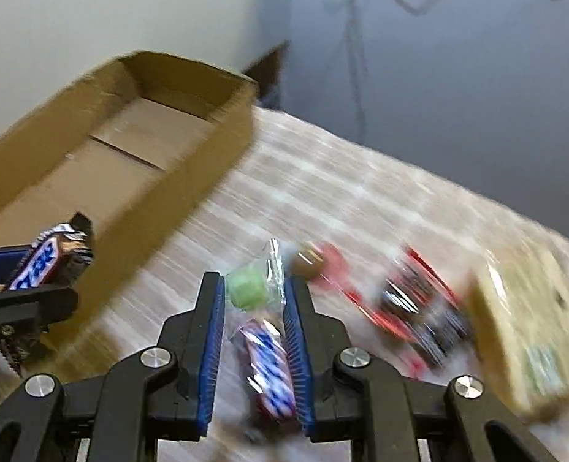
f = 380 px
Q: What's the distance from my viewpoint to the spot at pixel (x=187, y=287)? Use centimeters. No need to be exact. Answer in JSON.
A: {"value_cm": 25}
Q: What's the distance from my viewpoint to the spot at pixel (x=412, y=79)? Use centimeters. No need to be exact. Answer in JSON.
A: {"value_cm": 65}
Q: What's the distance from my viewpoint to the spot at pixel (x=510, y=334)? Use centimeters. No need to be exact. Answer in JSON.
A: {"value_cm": 19}
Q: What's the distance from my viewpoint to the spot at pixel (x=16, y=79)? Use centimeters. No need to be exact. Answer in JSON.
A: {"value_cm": 29}
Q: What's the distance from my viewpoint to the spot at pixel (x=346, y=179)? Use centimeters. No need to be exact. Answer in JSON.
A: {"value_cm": 31}
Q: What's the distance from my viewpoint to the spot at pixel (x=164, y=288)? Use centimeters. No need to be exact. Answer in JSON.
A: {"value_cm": 25}
